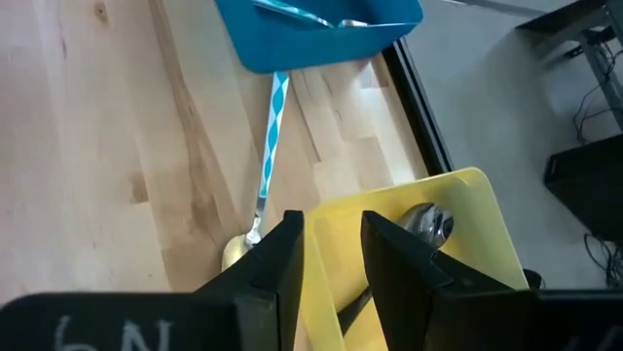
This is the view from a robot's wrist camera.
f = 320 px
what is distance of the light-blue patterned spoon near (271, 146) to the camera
25.9 centimetres
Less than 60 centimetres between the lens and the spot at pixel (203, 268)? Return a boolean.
True
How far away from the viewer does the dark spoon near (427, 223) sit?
27.4 centimetres
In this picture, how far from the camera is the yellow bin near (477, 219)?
28.6 centimetres
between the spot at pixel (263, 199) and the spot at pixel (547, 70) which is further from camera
The spot at pixel (547, 70)
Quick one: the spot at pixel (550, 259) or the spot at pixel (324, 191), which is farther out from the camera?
The spot at pixel (550, 259)
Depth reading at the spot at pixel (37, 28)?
22.1 centimetres
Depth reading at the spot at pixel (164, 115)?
24.2 centimetres
